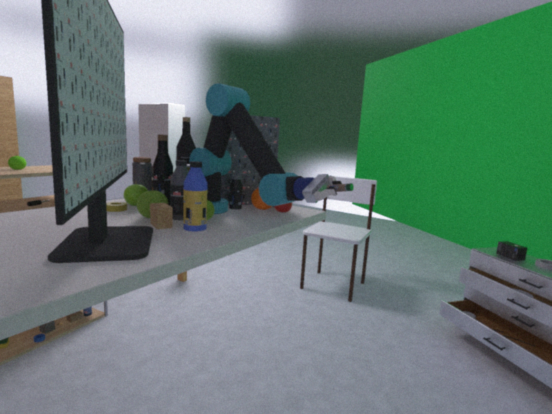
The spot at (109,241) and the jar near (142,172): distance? 0.534 metres
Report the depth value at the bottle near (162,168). 1.020 metres
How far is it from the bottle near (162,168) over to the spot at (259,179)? 0.351 metres
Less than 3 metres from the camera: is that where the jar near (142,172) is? yes
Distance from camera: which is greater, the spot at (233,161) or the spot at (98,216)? the spot at (233,161)
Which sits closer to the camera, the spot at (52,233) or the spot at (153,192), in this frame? the spot at (52,233)
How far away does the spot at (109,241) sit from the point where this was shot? 0.711 metres
